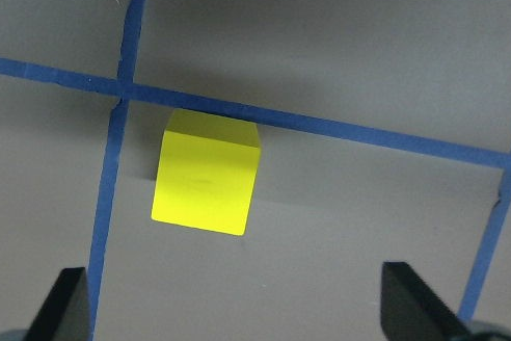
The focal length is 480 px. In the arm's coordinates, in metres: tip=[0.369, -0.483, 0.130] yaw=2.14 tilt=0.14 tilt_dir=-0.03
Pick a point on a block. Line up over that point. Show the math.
Block: pixel (206, 177)
Going straight down, the gripper lands at: (231, 183)
Gap right in the image ≈ -0.012 m
Gap up in the image ≈ 0.003 m
Image right, in the arm's axes = (cos(yaw), sin(yaw)) = (cos(2.14), sin(2.14)) = (-0.539, 0.842)
Image up, in the arm's axes = (-sin(yaw), cos(yaw)) = (-0.842, -0.539)
Move = gap right × image right + gap up × image up = -0.012 × (-0.539, 0.842) + 0.003 × (-0.842, -0.539) = (0.004, -0.012) m
Target = tip + move = (0.369, -0.483) + (0.004, -0.012) = (0.373, -0.495) m
Distance to move = √(0.004² + (-0.012)²) = 0.013 m
Lined up before the move (within 0.02 m)? 0.013 < 0.02, so yes
